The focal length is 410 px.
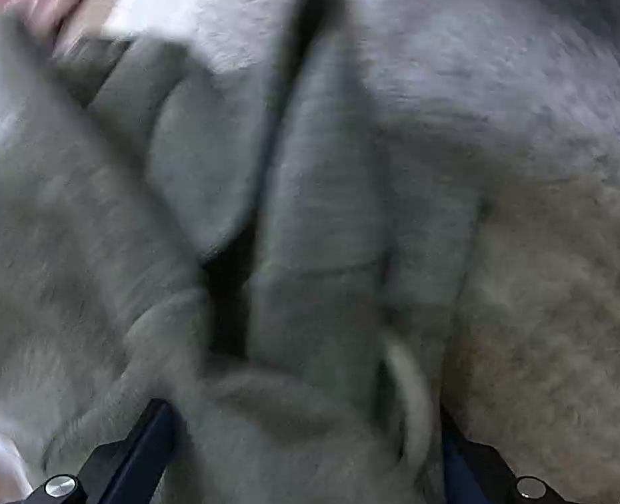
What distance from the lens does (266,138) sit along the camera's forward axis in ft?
0.405

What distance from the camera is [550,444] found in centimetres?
8.5

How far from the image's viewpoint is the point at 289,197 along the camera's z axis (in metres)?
0.111

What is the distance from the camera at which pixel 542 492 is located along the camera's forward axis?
0.062 m

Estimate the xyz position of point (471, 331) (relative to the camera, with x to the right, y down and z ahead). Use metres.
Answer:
(0.044, 0.021, 0.104)

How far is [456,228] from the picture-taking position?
108 millimetres

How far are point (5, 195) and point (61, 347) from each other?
0.199 ft

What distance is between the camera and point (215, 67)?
193 millimetres

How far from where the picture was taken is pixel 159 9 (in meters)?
0.254

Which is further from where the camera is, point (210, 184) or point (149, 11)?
point (149, 11)

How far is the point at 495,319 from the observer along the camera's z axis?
0.100m

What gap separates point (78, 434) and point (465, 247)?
12.8cm

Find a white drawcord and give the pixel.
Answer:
(407, 385)

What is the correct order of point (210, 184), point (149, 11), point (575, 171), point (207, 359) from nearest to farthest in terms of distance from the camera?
point (575, 171) < point (207, 359) < point (210, 184) < point (149, 11)

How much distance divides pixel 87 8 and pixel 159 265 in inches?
21.04

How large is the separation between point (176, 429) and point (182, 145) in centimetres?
9.3

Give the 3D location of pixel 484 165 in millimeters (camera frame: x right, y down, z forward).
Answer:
(48, -25, 104)

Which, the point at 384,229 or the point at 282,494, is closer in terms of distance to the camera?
the point at 282,494
